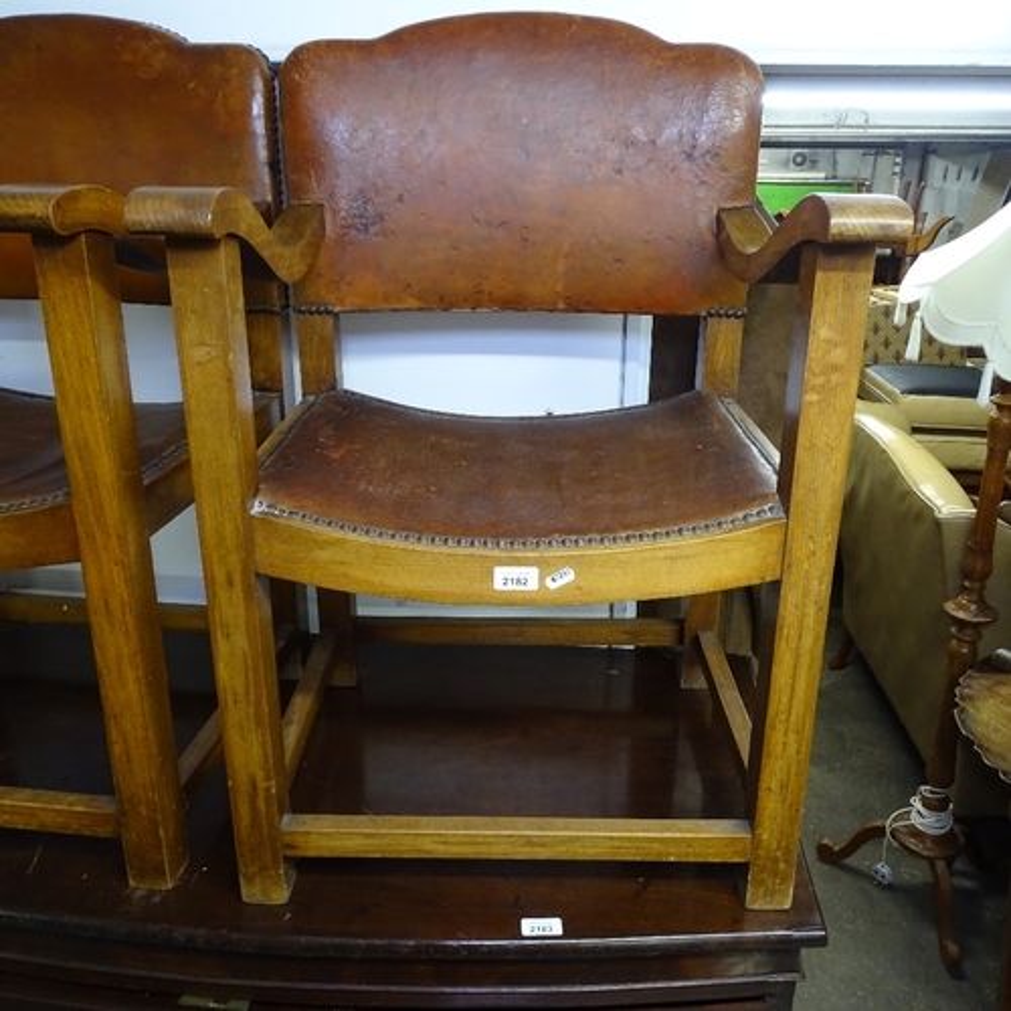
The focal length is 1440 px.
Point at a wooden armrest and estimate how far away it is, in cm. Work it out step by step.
Location: (229, 221)
Endpoints: (128, 201), (318, 243)
Size in the image = sqrt((318 - 128)**2 + (243 - 201)**2) = 195 px
True size ~ 16.2 cm
Distance from the camera = focal length * true size / size in the image = 1440 * 16.2 / 195 = 119.6 cm
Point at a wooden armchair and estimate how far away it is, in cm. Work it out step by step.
Location: (522, 494)
Endpoints: (516, 15), (522, 858)
Size in the image = sqrt((522 - 516)**2 + (858 - 15)**2) = 843 px
True size ~ 82.7 cm
Distance from the camera = focal length * true size / size in the image = 1440 * 82.7 / 843 = 141.3 cm
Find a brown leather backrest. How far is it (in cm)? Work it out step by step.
Location: (518, 164)
Endpoints: (284, 160), (753, 168)
Size in the image = sqrt((753 - 284)**2 + (168 - 160)**2) = 469 px
True size ~ 50.9 cm
Distance from the camera = focal length * true size / size in the image = 1440 * 50.9 / 469 = 156.3 cm
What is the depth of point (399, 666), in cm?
182.5
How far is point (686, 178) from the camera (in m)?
1.563
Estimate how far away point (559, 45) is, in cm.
155.1
